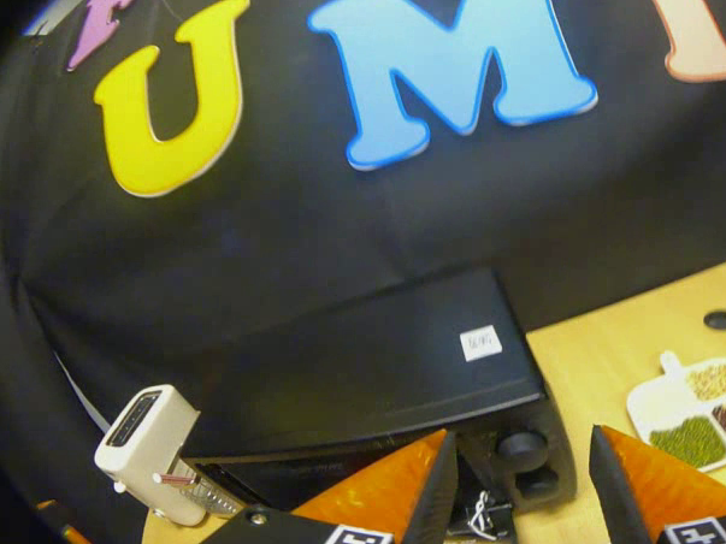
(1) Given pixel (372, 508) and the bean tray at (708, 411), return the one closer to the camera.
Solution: pixel (372, 508)
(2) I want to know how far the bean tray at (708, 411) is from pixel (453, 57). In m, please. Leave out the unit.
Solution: 0.57
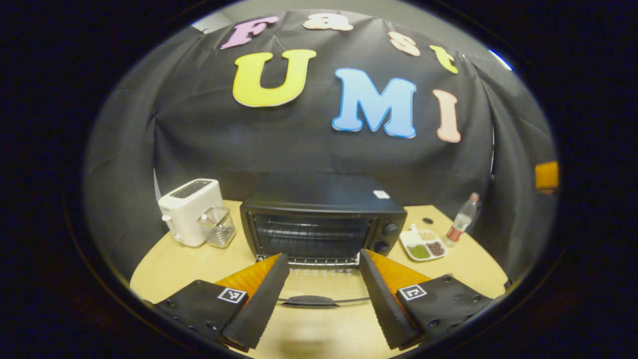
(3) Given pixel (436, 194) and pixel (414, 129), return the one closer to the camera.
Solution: pixel (414, 129)
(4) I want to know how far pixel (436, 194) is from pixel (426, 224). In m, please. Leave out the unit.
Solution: 0.29
